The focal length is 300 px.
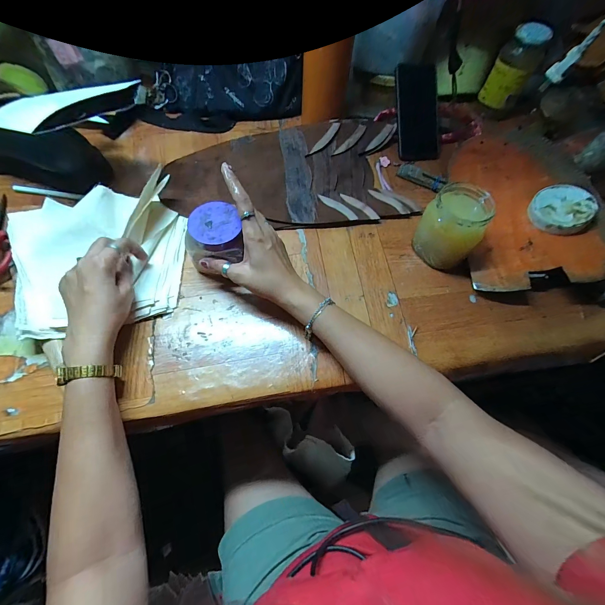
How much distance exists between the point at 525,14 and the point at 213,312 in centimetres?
74.8

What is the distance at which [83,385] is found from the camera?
30.3cm

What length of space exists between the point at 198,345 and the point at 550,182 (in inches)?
23.48

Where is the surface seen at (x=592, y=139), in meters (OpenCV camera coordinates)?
(0.517, -0.290, 0.529)

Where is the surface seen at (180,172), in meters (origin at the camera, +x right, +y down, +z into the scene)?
(-0.214, -0.227, 0.520)

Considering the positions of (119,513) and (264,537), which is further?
(264,537)

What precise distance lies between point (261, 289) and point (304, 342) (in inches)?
3.67

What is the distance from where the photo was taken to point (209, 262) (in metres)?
0.39

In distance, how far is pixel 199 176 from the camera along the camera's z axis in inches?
20.53

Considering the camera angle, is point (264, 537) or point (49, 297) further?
point (264, 537)

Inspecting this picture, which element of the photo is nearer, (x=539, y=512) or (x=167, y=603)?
(x=539, y=512)

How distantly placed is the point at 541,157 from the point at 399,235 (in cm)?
31.1

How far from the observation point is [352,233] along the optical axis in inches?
19.05

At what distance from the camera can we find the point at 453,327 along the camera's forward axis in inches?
16.54

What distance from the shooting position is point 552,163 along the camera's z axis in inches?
20.29

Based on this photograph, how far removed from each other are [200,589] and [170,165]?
70.1 cm

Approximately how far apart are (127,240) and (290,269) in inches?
8.35

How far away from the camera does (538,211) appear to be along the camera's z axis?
450 mm

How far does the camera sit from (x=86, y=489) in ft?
0.92

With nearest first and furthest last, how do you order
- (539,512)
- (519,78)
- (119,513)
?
(539,512) < (119,513) < (519,78)

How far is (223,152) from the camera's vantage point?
539mm

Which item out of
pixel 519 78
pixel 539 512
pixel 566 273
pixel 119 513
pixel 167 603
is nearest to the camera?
pixel 539 512

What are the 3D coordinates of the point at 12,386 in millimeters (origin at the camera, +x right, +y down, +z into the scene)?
(-351, 101, 359)
